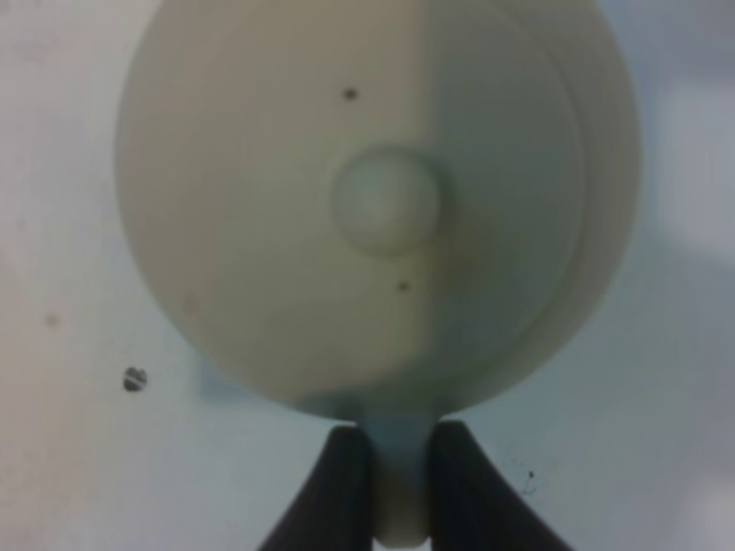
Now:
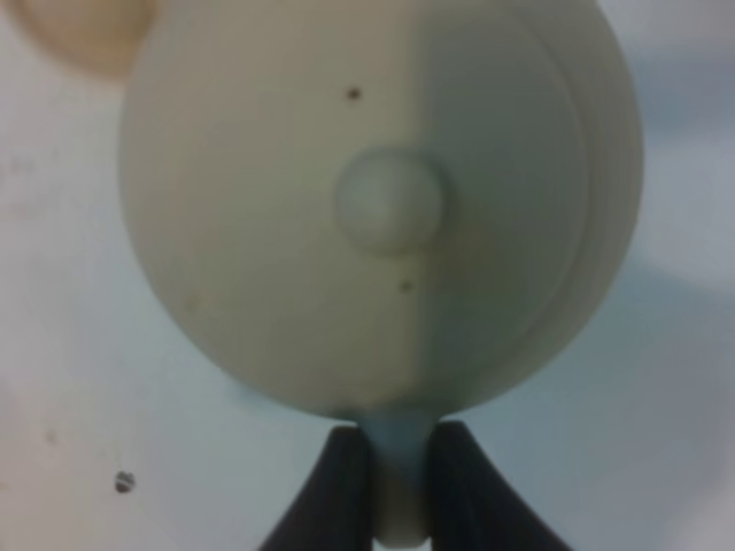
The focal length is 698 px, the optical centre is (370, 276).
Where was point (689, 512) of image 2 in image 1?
out of view
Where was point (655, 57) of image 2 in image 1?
out of view
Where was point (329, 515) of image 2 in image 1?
on the gripper
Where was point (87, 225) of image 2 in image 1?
[103, 73]
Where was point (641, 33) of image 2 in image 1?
out of view
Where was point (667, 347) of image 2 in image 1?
out of view
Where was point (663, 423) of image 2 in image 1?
out of view
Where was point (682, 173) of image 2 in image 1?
out of view
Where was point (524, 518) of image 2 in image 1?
on the gripper
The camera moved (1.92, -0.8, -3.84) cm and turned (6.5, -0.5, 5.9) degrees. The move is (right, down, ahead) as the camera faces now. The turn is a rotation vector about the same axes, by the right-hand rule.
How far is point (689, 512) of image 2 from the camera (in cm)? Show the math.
In image 1: out of view, so can't triangulate
Depth by eye ≈ 28.9 cm
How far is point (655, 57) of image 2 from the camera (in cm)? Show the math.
In image 1: out of view, so can't triangulate
Depth by eye ≈ 27.2 cm
